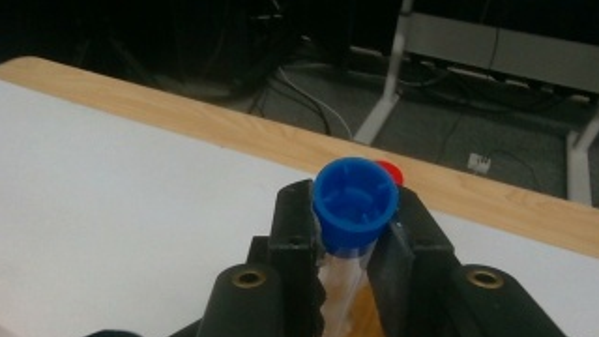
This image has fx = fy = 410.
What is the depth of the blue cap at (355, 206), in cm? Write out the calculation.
Real span ≈ 1.5 cm
Endpoints: (313, 206), (397, 206)
Span in pixels = 397 - 313 = 84 px
Depth = focal length * real span / span in pixels = 410 * 1.5 / 84 = 7.3 cm
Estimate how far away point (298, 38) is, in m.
2.154
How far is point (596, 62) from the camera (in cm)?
139.6
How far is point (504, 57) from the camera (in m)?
1.505
